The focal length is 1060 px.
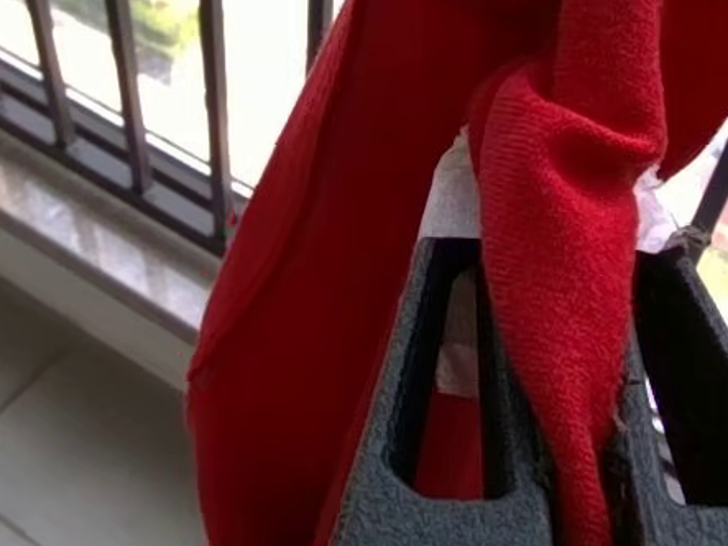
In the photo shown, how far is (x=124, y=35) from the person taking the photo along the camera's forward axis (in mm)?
1269

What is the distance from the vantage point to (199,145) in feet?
4.481

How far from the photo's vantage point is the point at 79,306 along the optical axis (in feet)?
4.871

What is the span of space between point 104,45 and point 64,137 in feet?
0.459

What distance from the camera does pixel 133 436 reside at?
1473 mm

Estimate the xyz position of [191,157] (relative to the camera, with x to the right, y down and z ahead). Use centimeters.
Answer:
(-22.1, -15.0, 139.1)

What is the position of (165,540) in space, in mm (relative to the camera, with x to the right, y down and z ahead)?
(-248, 337, 1385)

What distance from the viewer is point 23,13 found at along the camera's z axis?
139.2 cm

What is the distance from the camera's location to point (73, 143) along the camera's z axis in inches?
55.66

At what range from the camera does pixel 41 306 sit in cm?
160.4

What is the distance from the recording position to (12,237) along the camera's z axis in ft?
4.857

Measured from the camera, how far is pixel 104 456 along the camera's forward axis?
145.7 cm

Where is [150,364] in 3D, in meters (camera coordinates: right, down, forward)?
(-0.285, 0.122, 1.465)
